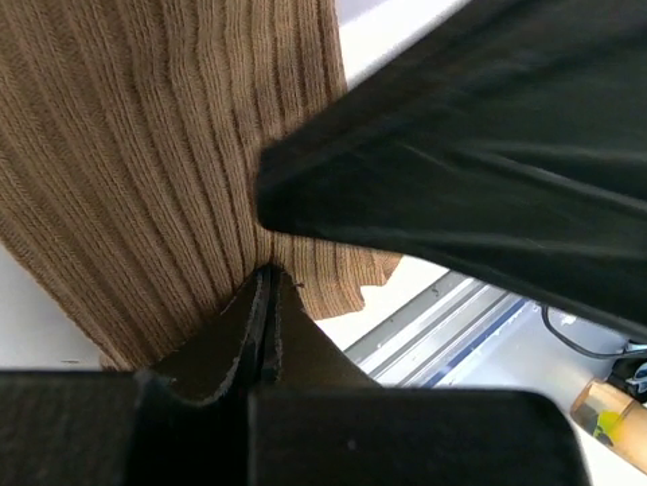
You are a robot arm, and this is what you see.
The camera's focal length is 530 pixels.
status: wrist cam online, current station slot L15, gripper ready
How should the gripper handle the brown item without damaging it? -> Pinch it gently and lift slowly so the soft knit doesn't snag or stretch.
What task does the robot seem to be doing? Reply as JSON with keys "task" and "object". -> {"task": "grasping or manipulating fabric", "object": "brown knit cloth"}
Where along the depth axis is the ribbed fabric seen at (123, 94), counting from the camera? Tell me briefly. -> 9 cm, roughly.
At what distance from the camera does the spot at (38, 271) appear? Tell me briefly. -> Looks like 10 cm.
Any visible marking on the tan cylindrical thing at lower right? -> Yes, it has a yellow-green patch on it.
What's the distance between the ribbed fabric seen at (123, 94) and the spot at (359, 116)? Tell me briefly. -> approx 5 cm
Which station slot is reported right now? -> Slot L15
